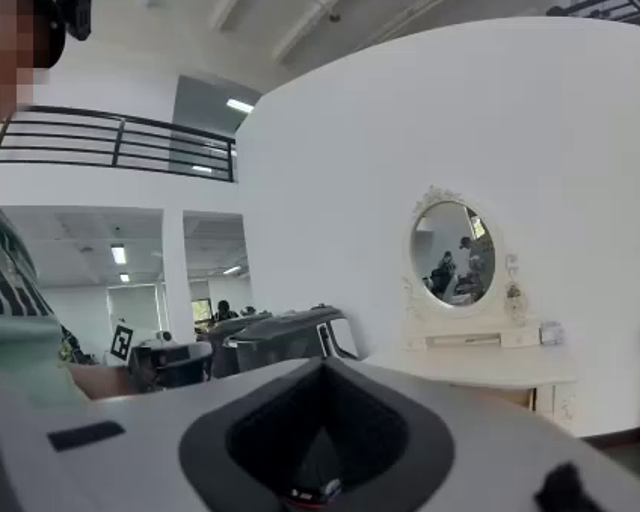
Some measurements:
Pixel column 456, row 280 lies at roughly 45 inches from the camera.
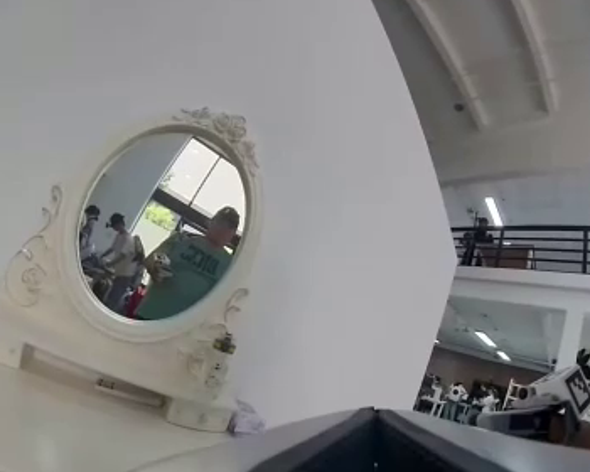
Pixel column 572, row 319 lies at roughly 65 inches from the camera.
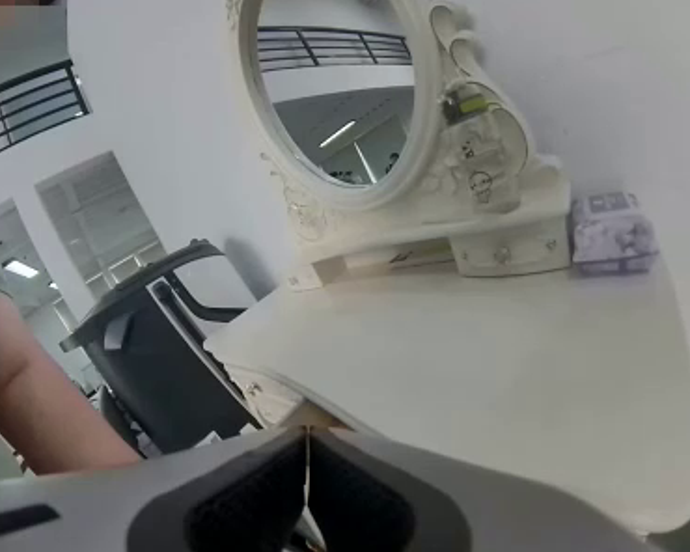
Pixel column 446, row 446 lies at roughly 8 inches from the camera.
